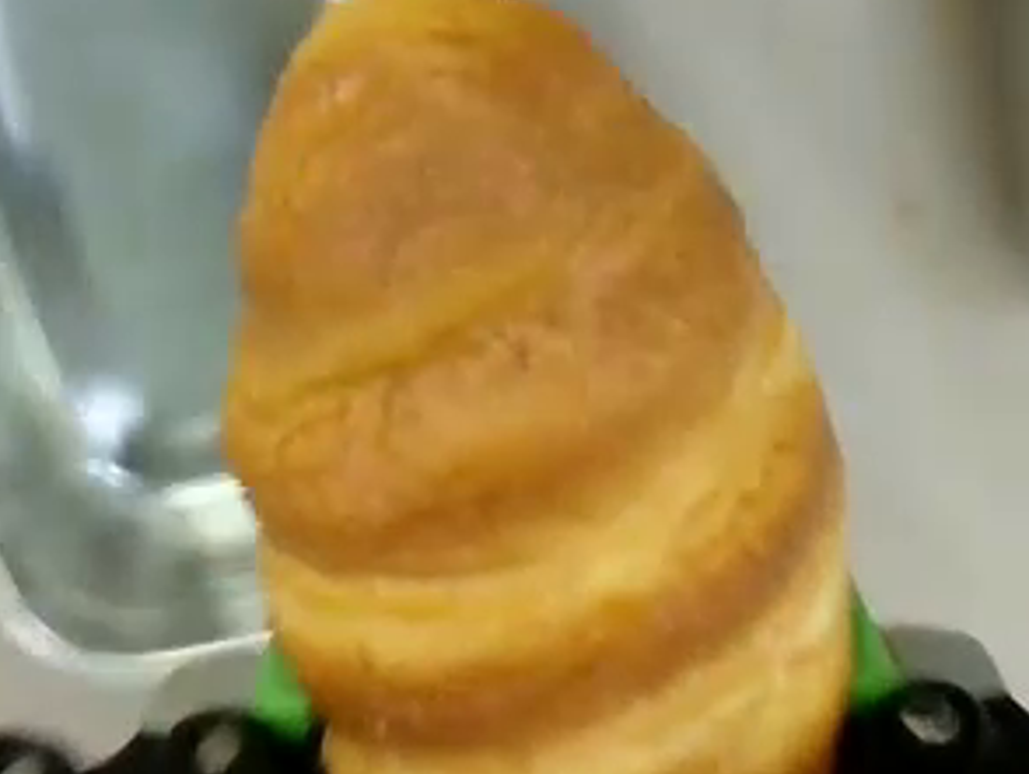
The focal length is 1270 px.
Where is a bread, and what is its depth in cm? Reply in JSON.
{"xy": [530, 443], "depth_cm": 9.4}
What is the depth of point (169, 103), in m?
0.27
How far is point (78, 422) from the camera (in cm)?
28.2
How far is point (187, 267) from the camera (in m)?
0.28
